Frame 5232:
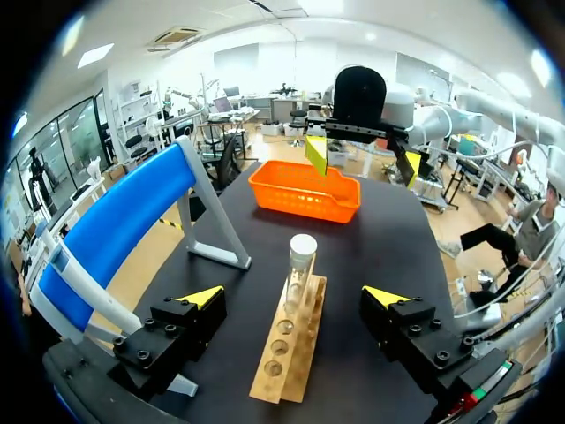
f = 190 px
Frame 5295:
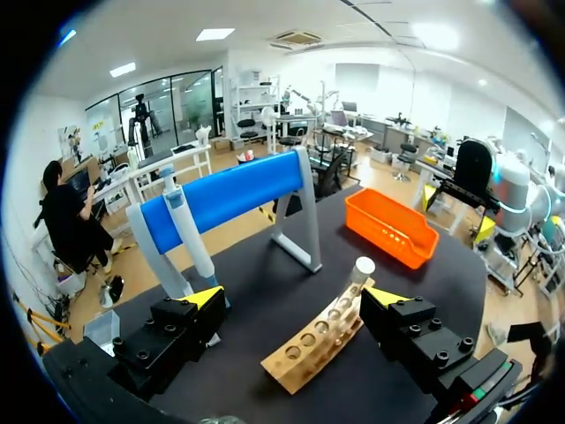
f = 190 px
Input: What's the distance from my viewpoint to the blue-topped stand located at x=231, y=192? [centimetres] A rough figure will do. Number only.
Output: 25
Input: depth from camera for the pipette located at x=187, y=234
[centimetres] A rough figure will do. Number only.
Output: 19
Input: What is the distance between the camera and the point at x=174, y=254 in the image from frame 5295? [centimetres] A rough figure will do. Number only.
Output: 145
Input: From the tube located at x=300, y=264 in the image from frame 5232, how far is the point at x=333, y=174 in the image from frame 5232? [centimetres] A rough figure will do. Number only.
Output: 44
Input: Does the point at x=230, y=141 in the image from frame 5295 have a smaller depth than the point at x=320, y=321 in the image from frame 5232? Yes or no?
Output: no
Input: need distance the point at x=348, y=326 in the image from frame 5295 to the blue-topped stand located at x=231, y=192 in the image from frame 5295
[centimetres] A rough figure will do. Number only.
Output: 30
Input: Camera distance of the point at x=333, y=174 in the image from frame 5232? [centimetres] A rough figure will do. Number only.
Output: 54
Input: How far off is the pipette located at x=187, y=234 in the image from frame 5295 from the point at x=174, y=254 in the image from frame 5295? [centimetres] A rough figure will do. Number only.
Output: 160
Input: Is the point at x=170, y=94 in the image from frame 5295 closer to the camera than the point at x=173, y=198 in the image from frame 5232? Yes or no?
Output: no
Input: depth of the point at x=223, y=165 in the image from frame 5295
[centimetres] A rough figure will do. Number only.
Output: 307
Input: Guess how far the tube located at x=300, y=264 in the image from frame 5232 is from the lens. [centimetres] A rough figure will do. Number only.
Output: 15
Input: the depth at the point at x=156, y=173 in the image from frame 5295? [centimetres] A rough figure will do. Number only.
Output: 238
